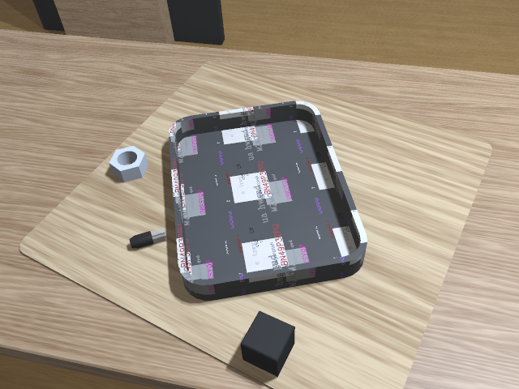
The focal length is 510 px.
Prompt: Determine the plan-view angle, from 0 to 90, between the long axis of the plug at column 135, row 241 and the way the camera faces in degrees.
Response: Roughly 74 degrees.

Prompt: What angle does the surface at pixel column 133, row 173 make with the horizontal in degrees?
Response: Roughly 90 degrees.

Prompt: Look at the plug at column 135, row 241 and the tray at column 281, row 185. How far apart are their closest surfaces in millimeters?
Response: Roughly 13 millimetres.

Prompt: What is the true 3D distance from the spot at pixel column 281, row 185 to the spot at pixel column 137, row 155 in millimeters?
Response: Roughly 181 millimetres.

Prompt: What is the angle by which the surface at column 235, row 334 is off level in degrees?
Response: Roughly 0 degrees.

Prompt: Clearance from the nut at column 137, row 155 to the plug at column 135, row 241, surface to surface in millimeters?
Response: Roughly 93 millimetres.

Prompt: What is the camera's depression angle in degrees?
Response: Roughly 49 degrees.

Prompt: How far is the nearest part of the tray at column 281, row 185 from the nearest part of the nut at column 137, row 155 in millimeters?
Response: Roughly 32 millimetres.

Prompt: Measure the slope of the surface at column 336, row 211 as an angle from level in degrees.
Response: Roughly 0 degrees.

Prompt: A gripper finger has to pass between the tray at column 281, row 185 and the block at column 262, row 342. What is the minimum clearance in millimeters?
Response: Roughly 39 millimetres.

